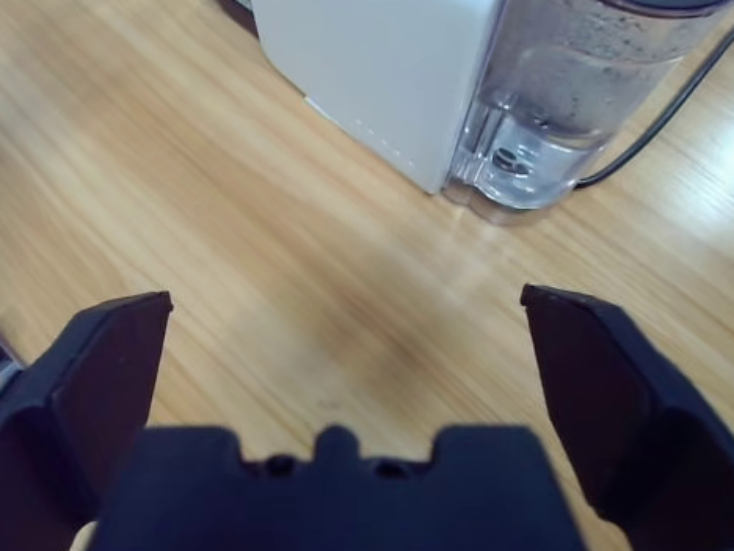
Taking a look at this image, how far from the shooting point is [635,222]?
32.8 centimetres

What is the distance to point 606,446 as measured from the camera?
8.4cm

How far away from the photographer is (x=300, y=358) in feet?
0.948

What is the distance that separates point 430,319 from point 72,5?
393mm

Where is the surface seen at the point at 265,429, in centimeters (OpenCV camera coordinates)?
(-6.1, 9.3, 27.3)

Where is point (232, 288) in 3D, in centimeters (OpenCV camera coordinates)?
(-8.9, 0.8, 30.4)

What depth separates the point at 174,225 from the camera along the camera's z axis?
0.320m

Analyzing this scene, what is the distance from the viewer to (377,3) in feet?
0.780

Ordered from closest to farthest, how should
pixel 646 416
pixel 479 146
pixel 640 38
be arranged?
pixel 646 416, pixel 640 38, pixel 479 146

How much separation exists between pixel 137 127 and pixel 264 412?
0.233m

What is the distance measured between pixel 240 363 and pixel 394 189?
0.159 metres

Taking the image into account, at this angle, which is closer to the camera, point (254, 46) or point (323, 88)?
point (323, 88)

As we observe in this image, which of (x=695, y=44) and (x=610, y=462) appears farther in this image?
(x=695, y=44)

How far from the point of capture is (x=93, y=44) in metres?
0.375

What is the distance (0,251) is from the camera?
0.311 m

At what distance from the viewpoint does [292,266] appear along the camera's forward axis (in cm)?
31.1

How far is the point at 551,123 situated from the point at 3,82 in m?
0.404

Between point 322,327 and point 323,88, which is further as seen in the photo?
point 323,88

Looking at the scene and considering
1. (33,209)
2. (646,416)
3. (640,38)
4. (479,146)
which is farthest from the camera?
(33,209)

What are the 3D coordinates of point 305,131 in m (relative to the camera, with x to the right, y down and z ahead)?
(-0.046, -0.105, 0.349)

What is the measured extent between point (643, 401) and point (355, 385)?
0.220m

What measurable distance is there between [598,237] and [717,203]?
3.43 inches

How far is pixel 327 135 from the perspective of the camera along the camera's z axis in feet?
1.142
